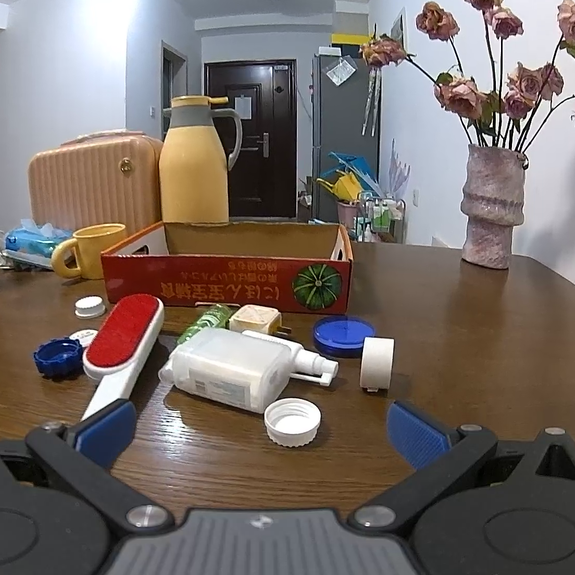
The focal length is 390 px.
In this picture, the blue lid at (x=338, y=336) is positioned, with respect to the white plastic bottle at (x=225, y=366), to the right.
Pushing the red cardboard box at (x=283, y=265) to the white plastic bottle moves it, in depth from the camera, closer
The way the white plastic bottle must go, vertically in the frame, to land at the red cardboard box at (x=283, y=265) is up.
